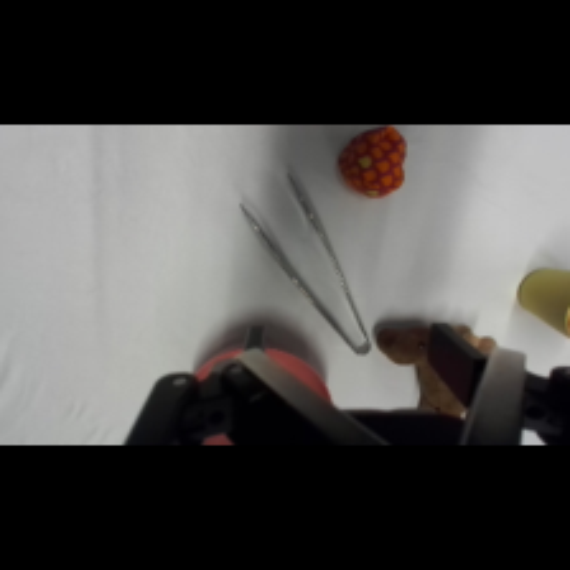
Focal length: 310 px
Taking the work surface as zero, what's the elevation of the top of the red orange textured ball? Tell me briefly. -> Its top is 2.1 inches up.
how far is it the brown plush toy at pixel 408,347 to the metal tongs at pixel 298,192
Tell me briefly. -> My estimate is 8.5 inches.
